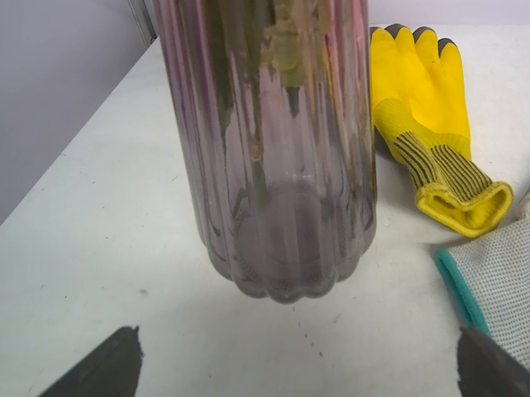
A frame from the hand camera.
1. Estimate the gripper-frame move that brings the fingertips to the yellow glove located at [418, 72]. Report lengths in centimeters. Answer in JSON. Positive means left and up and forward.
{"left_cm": -9.9, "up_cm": 3.1, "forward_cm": 21.4}
